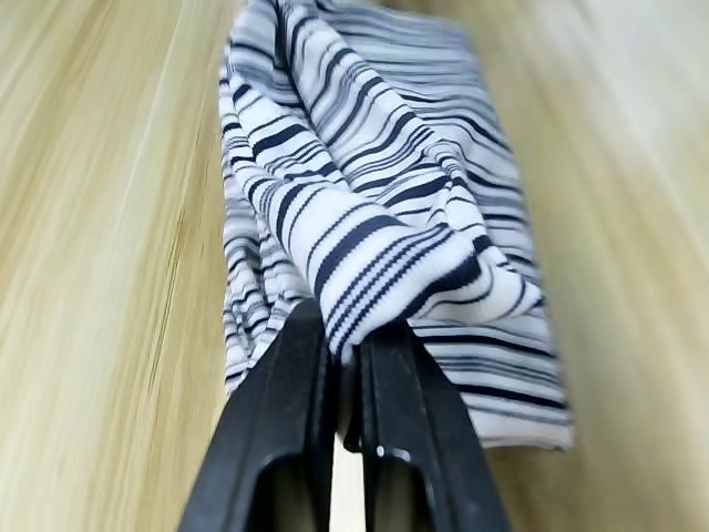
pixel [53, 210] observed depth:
23.4 centimeters
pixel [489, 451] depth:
11.9 centimeters
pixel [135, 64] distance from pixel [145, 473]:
33.6 centimeters
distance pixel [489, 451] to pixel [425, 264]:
8.7 centimeters
